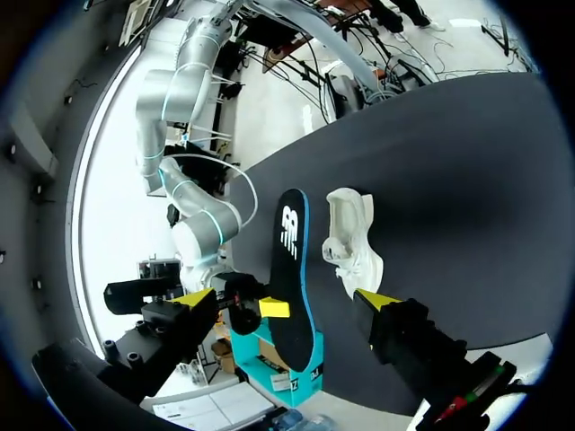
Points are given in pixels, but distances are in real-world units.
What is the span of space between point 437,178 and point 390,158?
0.132m

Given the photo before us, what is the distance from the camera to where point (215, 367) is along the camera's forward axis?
271.2cm

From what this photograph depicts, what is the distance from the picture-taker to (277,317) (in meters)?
0.251

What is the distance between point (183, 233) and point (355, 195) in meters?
0.406

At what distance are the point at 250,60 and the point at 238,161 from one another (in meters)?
2.328

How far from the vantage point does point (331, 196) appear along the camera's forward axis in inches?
16.18

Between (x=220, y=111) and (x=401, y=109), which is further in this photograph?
(x=220, y=111)

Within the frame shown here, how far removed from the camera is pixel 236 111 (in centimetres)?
288.5

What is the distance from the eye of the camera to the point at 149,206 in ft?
8.132

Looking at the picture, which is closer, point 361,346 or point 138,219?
point 361,346

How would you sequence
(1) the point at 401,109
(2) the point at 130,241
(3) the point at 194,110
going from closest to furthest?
(3) the point at 194,110
(1) the point at 401,109
(2) the point at 130,241

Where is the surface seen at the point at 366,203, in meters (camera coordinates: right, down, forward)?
(0.198, -0.041, 0.439)

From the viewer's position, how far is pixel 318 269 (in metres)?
0.573

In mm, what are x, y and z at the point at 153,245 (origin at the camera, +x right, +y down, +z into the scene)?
(-2114, 407, 2472)

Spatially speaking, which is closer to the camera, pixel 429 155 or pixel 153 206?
pixel 429 155

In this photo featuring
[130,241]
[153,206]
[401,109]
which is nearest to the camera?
[401,109]

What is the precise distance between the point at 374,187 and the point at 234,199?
2.456 ft

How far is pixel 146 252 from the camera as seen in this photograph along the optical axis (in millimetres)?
2385

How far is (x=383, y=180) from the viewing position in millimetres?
426

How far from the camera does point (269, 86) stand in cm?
220.3

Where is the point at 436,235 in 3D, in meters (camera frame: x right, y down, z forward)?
(0.334, 0.035, 0.324)

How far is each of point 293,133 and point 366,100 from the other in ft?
3.563

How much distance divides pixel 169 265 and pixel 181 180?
2.294 meters
